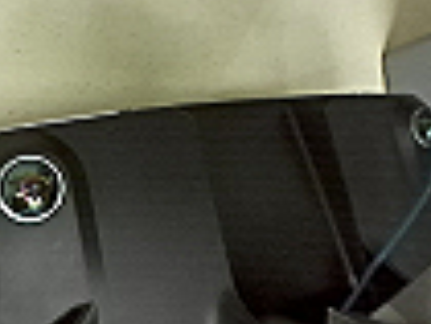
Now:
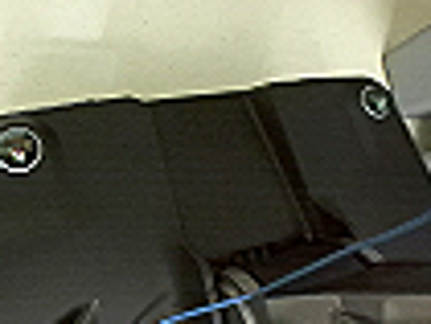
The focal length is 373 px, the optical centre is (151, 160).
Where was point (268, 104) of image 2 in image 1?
[321, 123]
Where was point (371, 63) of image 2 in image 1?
[372, 60]
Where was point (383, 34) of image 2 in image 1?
[386, 31]
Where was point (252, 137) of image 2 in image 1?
[297, 159]
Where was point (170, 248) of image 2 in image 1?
[222, 315]
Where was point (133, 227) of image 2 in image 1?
[178, 289]
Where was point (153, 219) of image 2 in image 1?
[203, 277]
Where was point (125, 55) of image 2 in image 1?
[125, 22]
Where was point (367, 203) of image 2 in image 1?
[411, 245]
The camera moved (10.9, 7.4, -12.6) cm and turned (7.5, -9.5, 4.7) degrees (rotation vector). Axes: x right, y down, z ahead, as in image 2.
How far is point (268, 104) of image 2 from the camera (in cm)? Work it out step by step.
In image 1: (321, 123)
Lens distortion: small
Corrected for the turn = (321, 123) rotated by (-7.5, 9.5, -4.7) degrees = (399, 153)
Parallax in x = 399 − 268 = 131 px
Pixels from centre = 399 − 151 = 248 px
Depth = (focal length × move right − pixels from centre × move ahead) ÷ parallax = (373 × 10.9 − 248 × (-12.6)) ÷ 131 = (4065.7 − (-3124.8)) ÷ 131 = 7190.5 ÷ 131 = 54.9 cm
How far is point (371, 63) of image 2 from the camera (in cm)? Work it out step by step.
In image 1: (372, 60)
Lens distortion: small
Corrected for the turn = (372, 60) rotated by (-7.5, 9.5, -4.7) degrees = (448, 80)
Parallax in x = 448 − 371 = 77 px
Pixels from centre = 448 − 151 = 297 px
Depth = (focal length × move right − pixels from centre × move ahead) ÷ parallax = (373 × 10.9 − 297 × (-12.6)) ÷ 77 = (4065.7 − (-3742.2)) ÷ 77 = 7807.9 ÷ 77 = 101.4 cm
